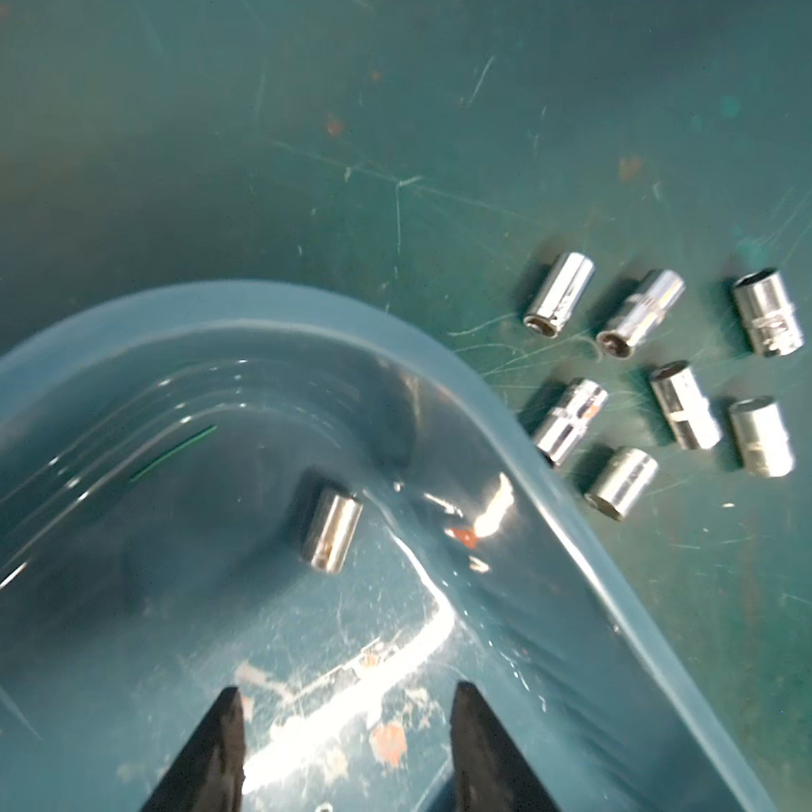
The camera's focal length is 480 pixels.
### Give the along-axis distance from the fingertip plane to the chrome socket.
3.6 cm

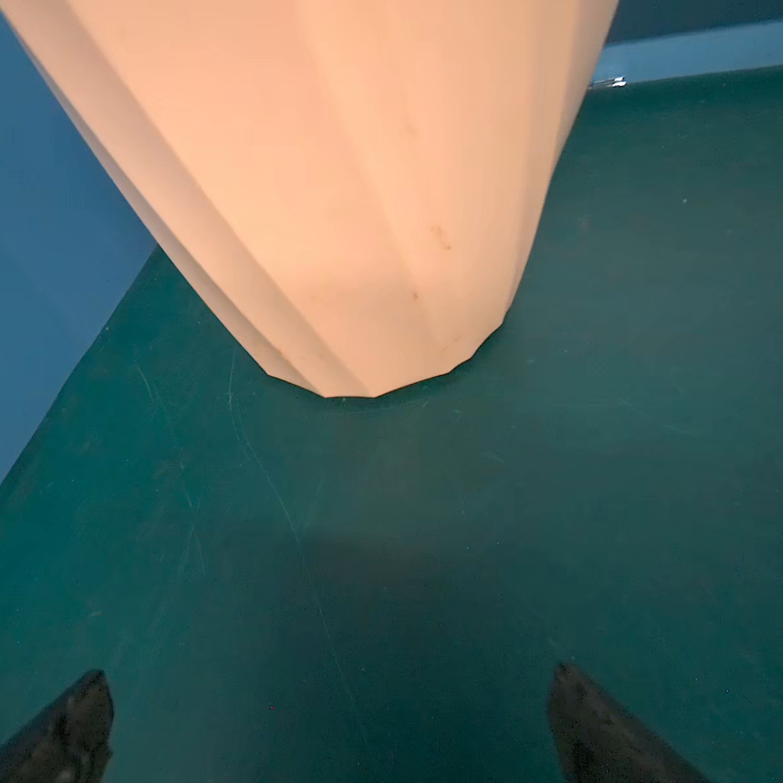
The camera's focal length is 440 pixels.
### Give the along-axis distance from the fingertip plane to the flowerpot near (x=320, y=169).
5.4 cm

